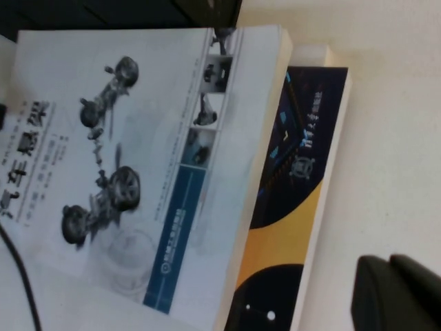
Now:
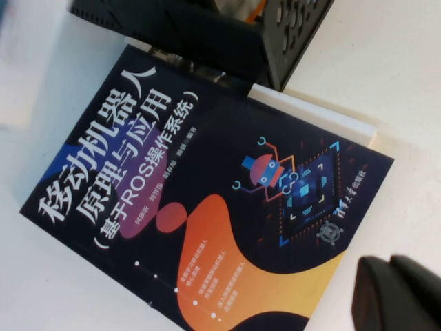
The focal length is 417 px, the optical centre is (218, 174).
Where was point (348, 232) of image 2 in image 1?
[320, 160]
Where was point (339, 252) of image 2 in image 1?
[316, 182]
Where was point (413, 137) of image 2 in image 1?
[372, 41]
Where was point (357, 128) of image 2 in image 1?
[309, 52]
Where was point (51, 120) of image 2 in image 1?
hidden
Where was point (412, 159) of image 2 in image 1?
[378, 64]
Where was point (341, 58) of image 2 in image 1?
out of view
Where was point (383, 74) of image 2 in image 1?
out of view
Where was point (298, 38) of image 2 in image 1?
out of view
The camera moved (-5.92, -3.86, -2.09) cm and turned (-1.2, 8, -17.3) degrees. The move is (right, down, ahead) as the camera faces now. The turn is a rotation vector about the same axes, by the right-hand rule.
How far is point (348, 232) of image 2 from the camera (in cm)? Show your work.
In image 1: (320, 160)
Lens distortion: small
With the camera's turn undone = (320, 160) rotated by (1.2, -8, 17.3) degrees = (262, 173)
Parallax in x = 262 - 348 = -86 px
Pixels from centre = 262 - 218 = 44 px
Depth = (focal length × move right - pixels from centre × move ahead) / parallax = (417 × (-5.92) - 44 × (-2.09)) / (-86) = (-2468.64 - (-91.96)) / (-86) = -2376.68 / (-86) = 27.6 cm
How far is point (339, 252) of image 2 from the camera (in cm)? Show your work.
In image 1: (316, 182)
Lens distortion: small
With the camera's turn undone = (316, 182) rotated by (1.2, -8, 17.3) degrees = (252, 193)
Parallax in x = 252 - 339 = -87 px
Pixels from centre = 252 - 218 = 34 px
Depth = (focal length × move right - pixels from centre × move ahead) / parallax = (417 × (-5.92) - 34 × (-2.09)) / (-87) = (-2468.64 - (-71.06)) / (-87) = -2397.58 / (-87) = 27.6 cm
